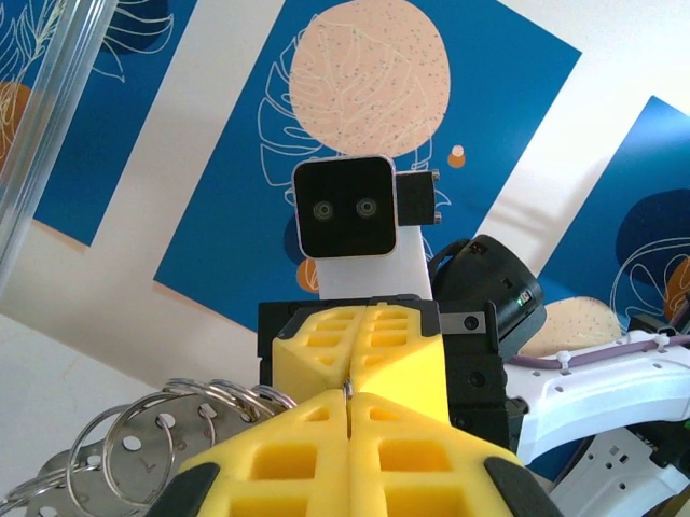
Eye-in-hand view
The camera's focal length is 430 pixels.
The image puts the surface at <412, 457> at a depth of 7 cm.
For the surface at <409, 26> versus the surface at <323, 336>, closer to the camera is the surface at <323, 336>.
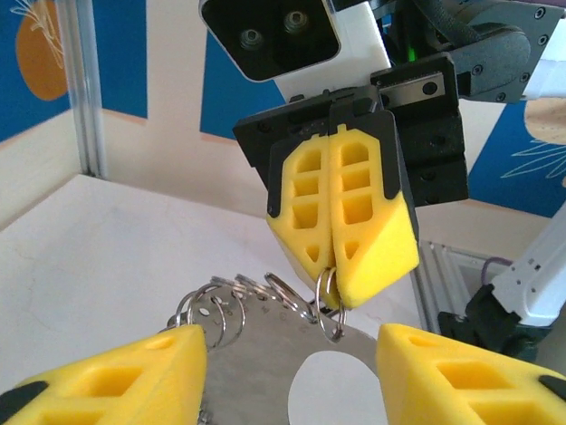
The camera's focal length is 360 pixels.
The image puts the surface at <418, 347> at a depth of 8 cm.
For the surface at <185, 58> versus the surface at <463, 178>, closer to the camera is the surface at <463, 178>.
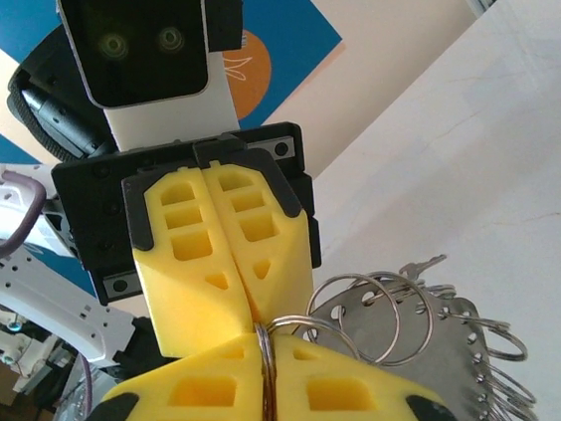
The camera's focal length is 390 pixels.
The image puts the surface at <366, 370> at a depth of 7 cm.
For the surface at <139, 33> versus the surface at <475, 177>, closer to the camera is the surface at <139, 33>.
